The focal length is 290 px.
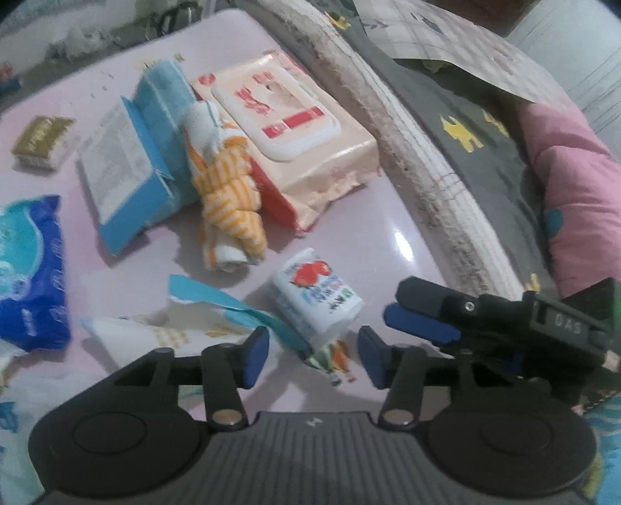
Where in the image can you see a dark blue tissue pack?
[27, 272]

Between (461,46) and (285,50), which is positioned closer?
(285,50)

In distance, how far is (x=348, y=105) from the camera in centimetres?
30.9

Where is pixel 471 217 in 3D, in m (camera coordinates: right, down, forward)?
(0.181, -0.057, 0.293)

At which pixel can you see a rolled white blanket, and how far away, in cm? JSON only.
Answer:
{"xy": [427, 163], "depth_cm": 29.9}

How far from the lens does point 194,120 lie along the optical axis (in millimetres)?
193

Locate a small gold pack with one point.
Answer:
[40, 141]

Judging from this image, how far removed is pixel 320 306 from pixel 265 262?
79mm

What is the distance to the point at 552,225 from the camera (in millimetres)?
343

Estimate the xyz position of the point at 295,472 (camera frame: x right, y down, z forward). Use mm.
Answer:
(-3, 37, 43)

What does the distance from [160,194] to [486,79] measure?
1.913 feet

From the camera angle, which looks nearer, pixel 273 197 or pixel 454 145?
pixel 273 197

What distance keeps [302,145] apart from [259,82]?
8.5 cm

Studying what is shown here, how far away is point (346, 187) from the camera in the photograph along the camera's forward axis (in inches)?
9.92

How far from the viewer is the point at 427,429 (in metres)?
0.05

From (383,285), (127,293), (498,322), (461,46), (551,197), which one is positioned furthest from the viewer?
(461,46)

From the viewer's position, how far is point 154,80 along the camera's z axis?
0.635 ft

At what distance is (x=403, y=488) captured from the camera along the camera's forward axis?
1.46 inches

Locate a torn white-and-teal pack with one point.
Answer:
(174, 333)

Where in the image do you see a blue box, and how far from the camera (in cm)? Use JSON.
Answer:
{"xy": [128, 182], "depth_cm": 17.6}

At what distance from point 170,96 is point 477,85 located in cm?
54.1

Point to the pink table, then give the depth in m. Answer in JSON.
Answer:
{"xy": [369, 241], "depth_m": 0.285}

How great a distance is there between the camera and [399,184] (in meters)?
0.31
